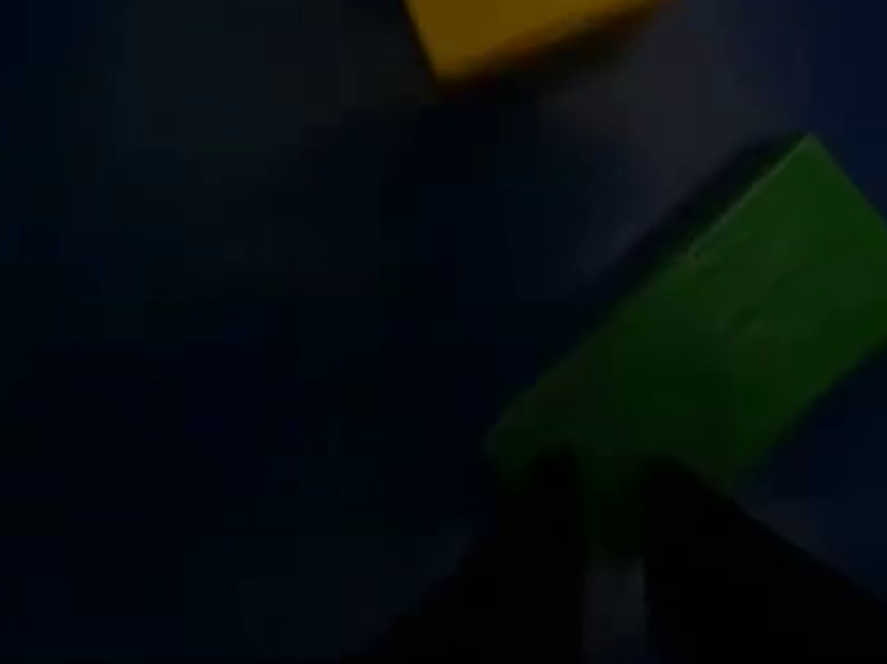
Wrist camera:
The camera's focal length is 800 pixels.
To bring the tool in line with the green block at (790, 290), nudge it right.
